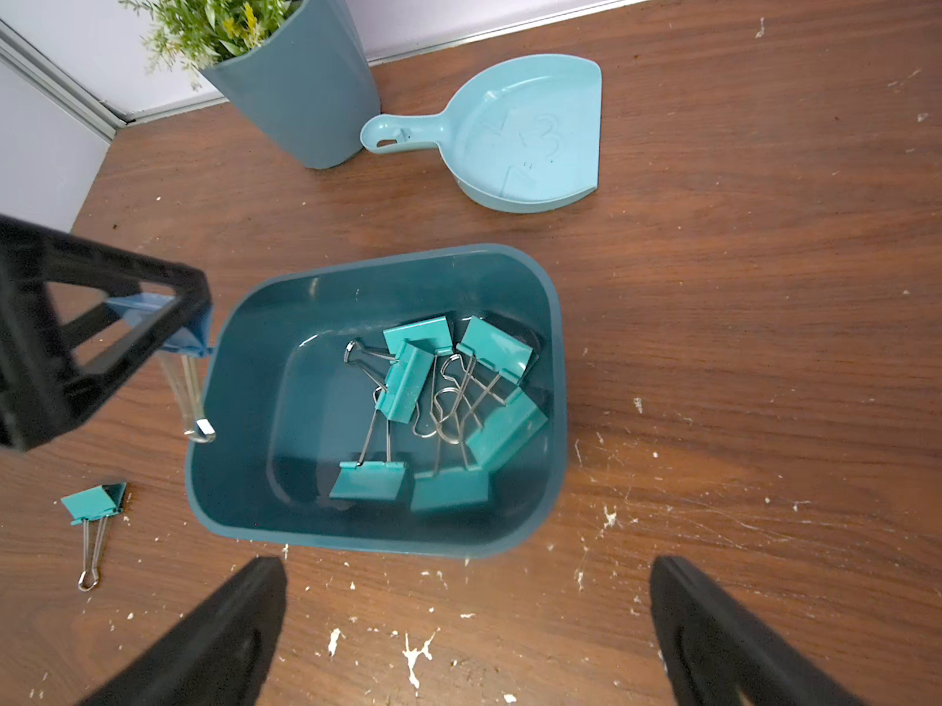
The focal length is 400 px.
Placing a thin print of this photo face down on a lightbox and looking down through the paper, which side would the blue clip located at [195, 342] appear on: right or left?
Right.
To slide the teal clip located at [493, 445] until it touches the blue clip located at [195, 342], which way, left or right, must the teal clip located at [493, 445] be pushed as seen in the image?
Left.
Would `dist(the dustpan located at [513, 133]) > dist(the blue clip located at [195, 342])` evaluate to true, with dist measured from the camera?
Yes.
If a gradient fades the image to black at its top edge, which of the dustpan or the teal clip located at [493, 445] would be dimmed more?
The dustpan.
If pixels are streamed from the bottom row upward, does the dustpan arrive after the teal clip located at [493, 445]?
Yes.
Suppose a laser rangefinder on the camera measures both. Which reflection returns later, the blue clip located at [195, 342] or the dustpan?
The dustpan.
